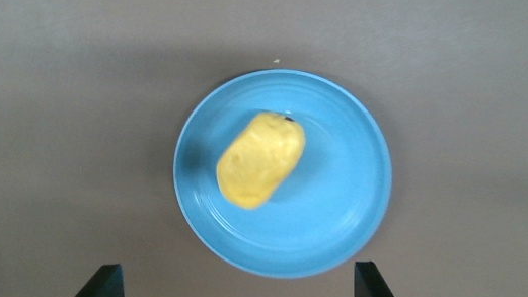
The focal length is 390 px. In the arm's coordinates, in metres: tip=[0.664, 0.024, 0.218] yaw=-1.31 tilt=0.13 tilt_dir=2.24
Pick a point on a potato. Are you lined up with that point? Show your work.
Potato: at (264, 155)
Going straight down, the gripper lands at: (275, 161)
Gap right in the image: about -0.010 m
Gap up in the image: about 0.006 m
Image right, in the arm's axes = (cos(yaw), sin(yaw)) = (cos(-1.31), sin(-1.31)) = (0.258, -0.966)
Image up, in the arm's axes = (-sin(yaw), cos(yaw)) = (0.966, 0.258)
Move = gap right * image right + gap up * image up = -0.010 * (0.258, -0.966) + 0.006 * (0.966, 0.258) = (0.003, 0.011) m
Target = tip + move = (0.664, 0.024) + (0.003, 0.011) = (0.667, 0.035) m
Distance to move = sqrt(0.003^2 + 0.011^2) = 0.011 m
Lined up (within 0.02 m)? 0.011 < 0.02, so yes
